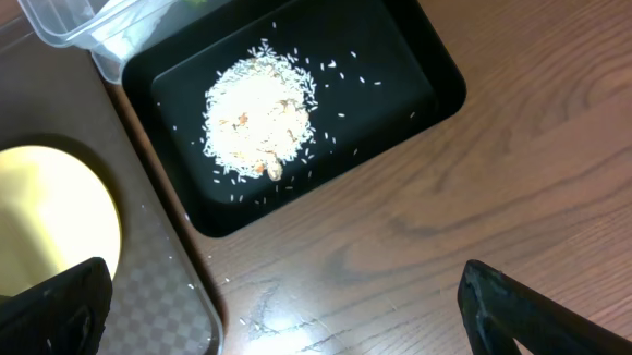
In this wrist-cam shot, is the black tray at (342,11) on the left or the right side of the fingers?
A. left
B. right
Answer: B
In this wrist-cam shot, is the round yellow plate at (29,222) on the left or the right side of the fingers?
A. left
B. right
Answer: A
With 30 inches more along my pointing direction, would I still be short of the black tray?
A. No
B. Yes
Answer: A
How much more forward travel do the fingers need to be level with the round yellow plate?
A. 1 inch
B. 9 inches
C. 5 inches
D. 3 inches
Answer: B
